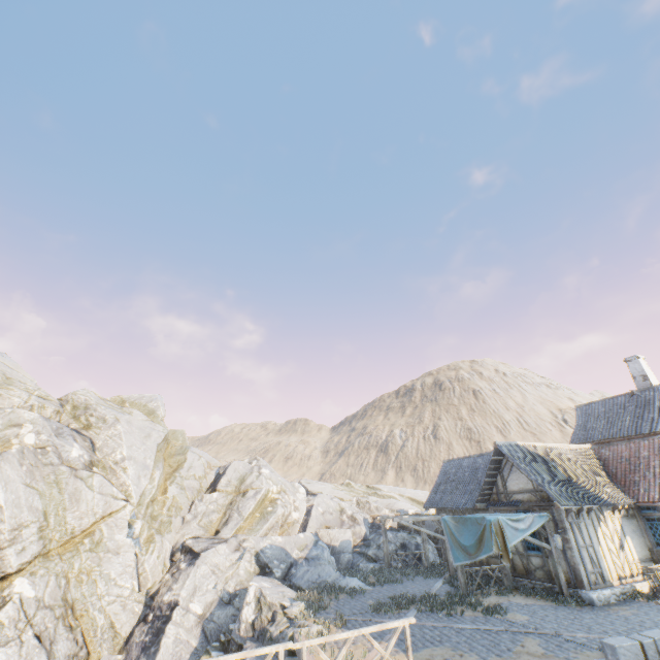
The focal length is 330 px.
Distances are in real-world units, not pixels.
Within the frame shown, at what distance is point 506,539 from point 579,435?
50.2 ft

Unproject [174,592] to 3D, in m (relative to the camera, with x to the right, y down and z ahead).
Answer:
(-7.73, 13.07, 16.44)

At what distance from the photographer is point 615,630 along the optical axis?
1036 cm

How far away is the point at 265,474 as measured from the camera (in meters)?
25.7

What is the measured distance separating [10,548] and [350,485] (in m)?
31.4

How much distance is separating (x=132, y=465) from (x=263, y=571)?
33.6 feet

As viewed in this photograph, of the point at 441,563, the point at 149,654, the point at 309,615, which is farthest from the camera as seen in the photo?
the point at 441,563

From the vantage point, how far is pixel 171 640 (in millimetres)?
14492

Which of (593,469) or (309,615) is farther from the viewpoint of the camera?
(593,469)

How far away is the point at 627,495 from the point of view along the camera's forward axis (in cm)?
1634

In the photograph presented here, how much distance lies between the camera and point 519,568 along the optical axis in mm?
15836

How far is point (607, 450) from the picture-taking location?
19.1m

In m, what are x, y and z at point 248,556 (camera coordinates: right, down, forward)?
(-4.66, 12.86, 18.75)

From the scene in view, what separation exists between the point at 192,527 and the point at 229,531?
252 centimetres

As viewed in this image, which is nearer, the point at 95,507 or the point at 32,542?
the point at 32,542

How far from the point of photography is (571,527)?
14273 millimetres

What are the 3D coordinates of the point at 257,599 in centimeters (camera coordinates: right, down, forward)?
(-305, 1131, 1384)

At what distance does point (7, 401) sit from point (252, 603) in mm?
17645

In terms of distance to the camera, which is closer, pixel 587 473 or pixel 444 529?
pixel 444 529

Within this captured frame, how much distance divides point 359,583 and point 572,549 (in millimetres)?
10012

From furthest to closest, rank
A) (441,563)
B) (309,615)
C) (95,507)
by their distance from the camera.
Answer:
(441,563) > (95,507) > (309,615)

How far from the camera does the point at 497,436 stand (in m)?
77.0

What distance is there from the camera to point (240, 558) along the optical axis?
60.3 feet
